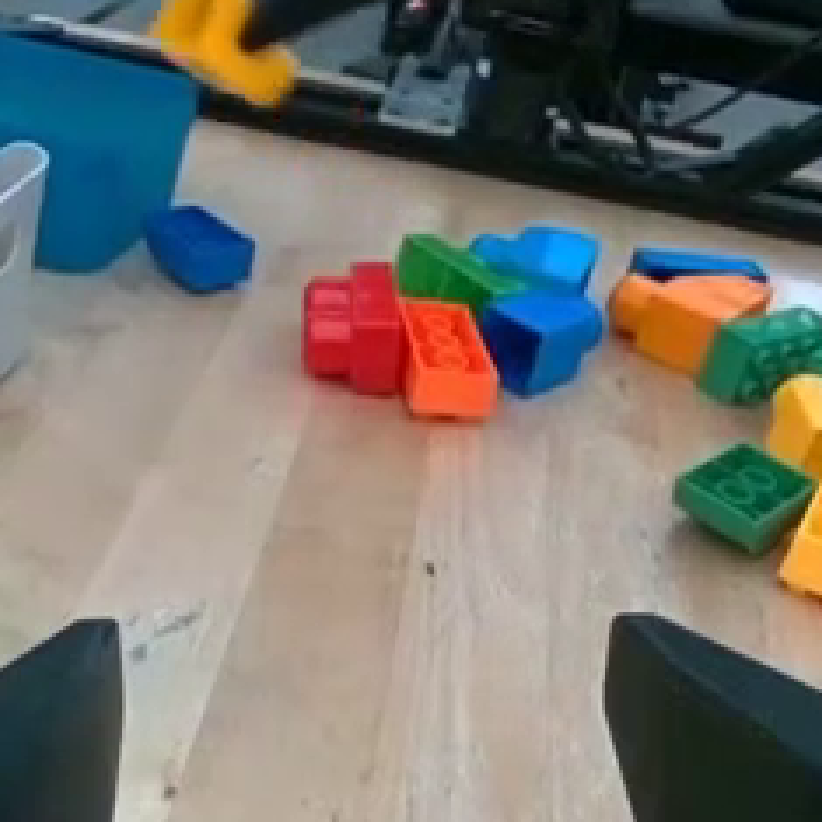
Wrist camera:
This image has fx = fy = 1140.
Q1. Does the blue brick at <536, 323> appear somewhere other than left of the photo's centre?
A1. Yes

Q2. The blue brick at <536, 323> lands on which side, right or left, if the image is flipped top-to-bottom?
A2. Right

